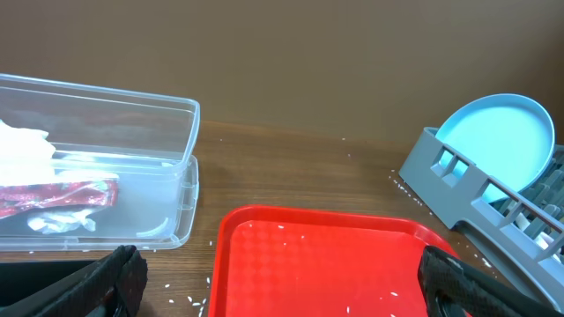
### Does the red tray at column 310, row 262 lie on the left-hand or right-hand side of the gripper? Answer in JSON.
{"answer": "right"}

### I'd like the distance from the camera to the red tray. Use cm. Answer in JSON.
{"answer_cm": 32.0}

